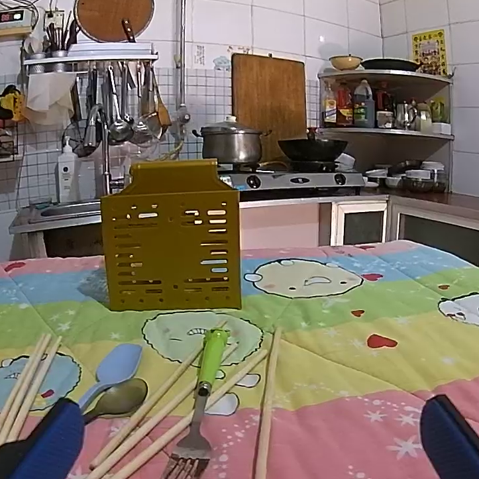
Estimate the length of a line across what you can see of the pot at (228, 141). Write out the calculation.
Real size ~ 28.7 cm
Edges: (194, 130), (262, 149)
Size in pixels = sqrt((262 - 194)**2 + (149 - 130)**2) = 71 px
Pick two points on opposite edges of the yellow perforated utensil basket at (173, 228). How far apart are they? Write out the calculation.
Real size ~ 15.1 cm
Edges: (102, 236), (239, 233)
Size in pixels = sqrt((239 - 102)**2 + (236 - 233)**2) = 137 px
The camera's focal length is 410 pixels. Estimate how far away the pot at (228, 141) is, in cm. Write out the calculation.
Depth = focal length * real size / size in pixels = 410 * 28.7 / 71 = 165.7 cm
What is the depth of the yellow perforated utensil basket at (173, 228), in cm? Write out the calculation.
Depth = focal length * real size / size in pixels = 410 * 15.1 / 137 = 45.2 cm
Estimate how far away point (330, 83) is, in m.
2.09
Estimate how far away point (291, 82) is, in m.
2.00
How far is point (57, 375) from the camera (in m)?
0.30
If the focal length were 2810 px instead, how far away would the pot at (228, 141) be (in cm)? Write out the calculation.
Depth = focal length * real size / size in pixels = 2810 * 28.7 / 71 = 1135.9 cm
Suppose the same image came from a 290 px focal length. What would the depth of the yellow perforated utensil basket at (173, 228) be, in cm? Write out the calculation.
Depth = focal length * real size / size in pixels = 290 * 15.1 / 137 = 32.0 cm
